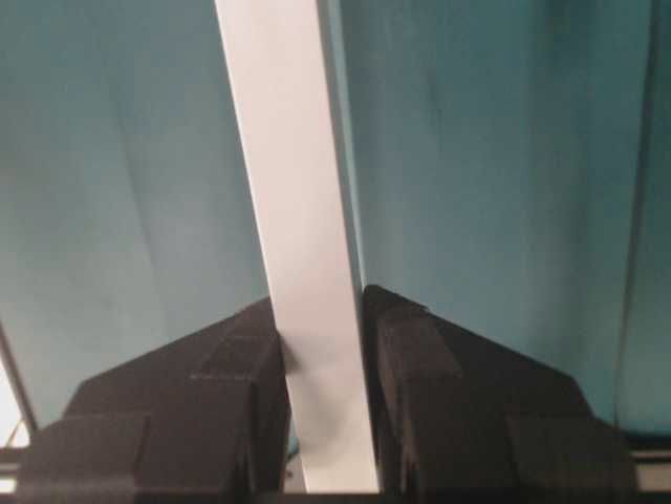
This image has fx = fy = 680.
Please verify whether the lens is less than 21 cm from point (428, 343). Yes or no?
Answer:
Yes
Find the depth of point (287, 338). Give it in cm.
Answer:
12.2 cm
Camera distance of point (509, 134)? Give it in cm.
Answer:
42.7 cm
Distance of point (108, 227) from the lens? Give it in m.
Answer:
0.486 m
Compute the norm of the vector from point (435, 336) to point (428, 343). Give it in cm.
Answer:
0.4 cm
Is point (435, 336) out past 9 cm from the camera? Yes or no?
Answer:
Yes
